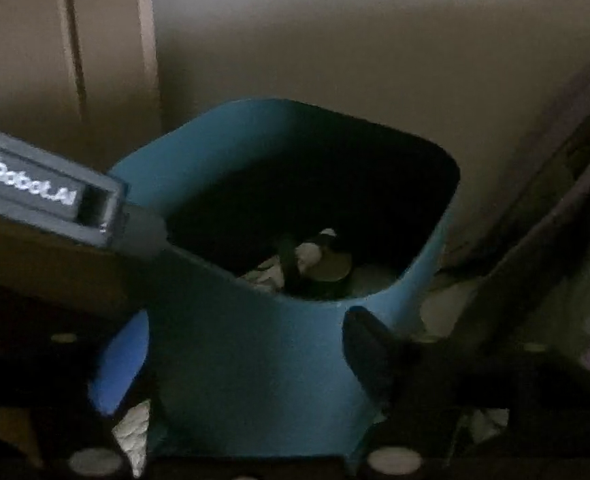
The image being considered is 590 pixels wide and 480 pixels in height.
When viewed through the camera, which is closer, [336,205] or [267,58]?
[336,205]

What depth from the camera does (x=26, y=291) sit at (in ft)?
3.577

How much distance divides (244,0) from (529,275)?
0.513 m

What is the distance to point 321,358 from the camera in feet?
0.931

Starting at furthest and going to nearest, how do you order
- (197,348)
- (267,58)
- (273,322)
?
(267,58) → (197,348) → (273,322)

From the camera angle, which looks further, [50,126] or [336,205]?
[50,126]

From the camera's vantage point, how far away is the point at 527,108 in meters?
0.580

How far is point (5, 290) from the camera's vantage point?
109.5 cm

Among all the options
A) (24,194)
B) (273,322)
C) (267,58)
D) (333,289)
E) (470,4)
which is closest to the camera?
(24,194)

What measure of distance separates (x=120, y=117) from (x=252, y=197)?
377 mm

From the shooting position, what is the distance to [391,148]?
1.371 feet

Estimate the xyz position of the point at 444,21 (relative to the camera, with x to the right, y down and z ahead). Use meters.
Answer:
(0.186, -0.261, 0.567)

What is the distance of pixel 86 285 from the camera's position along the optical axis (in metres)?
1.005

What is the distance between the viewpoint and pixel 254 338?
283 millimetres

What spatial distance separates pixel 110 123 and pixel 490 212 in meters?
0.578

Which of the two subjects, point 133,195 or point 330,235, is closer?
point 133,195

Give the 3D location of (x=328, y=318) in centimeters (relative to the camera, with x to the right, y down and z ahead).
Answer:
(1.7, 4.0, 26.0)

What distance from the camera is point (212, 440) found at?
16.35 inches

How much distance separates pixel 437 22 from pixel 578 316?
0.385 m

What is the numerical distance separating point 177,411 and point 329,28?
499 millimetres

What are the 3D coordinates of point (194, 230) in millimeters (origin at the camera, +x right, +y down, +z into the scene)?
(-92, -8, 464)

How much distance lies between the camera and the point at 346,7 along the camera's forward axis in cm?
60.9

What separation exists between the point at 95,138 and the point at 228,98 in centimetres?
23.5
